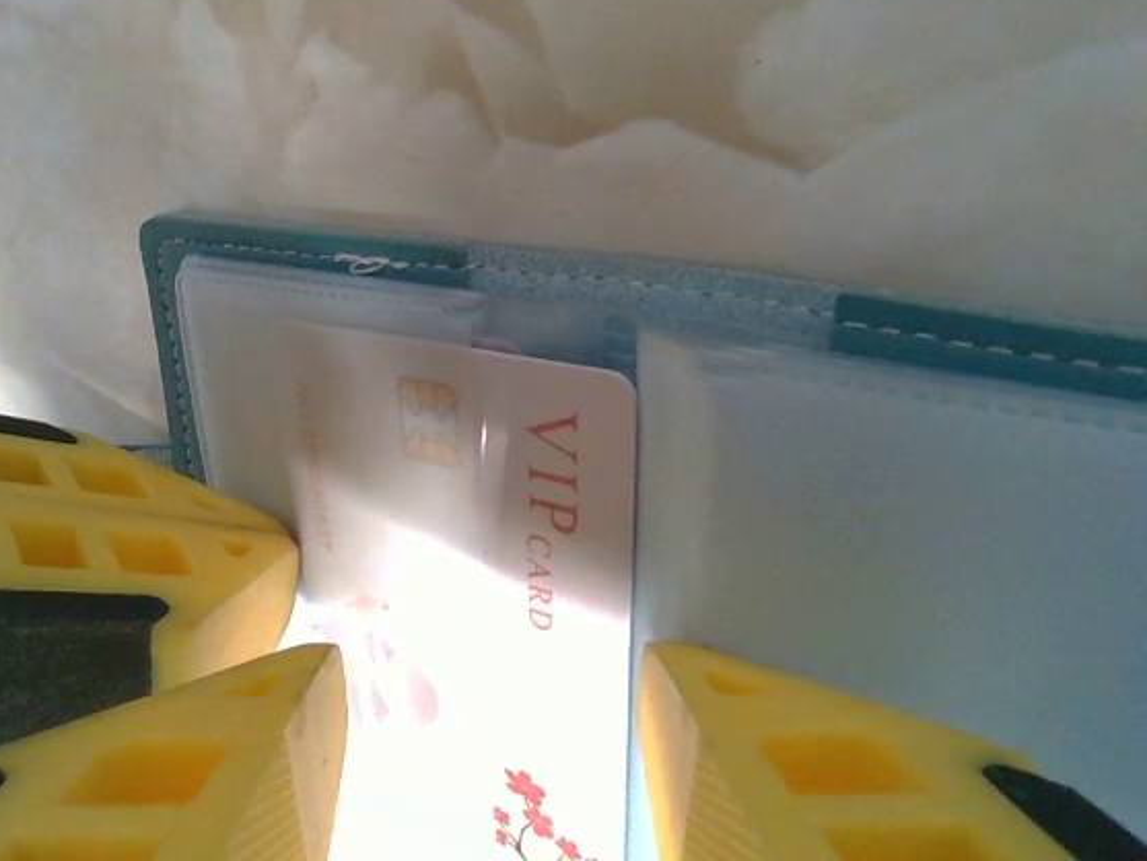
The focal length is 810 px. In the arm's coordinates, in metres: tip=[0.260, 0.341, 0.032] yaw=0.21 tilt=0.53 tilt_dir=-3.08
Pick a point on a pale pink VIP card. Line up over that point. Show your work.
Pale pink VIP card: at (462, 478)
Going straight down, the gripper lands at: (551, 609)
Offset right in the picture ~ -0.013 m
Offset up in the picture ~ 0.016 m
Picture right, in the arm's axes = (cos(yaw), sin(yaw)) = (cos(0.21), sin(0.21)) = (0.978, 0.208)
Picture up, in the arm's axes = (-sin(yaw), cos(yaw)) = (-0.208, 0.978)
Move = offset right * picture right + offset up * picture up = -0.013 * (0.978, 0.208) + 0.016 * (-0.208, 0.978) = (-0.016, 0.013) m
Goal = tip + move = (0.260, 0.341) + (-0.016, 0.013) = (0.244, 0.354) m
Length of the move = sqrt((-0.016)**2 + 0.013**2) = 0.021 m
Lined up before moving (within 0.02 m)? 0.021 >= 0.02, so no
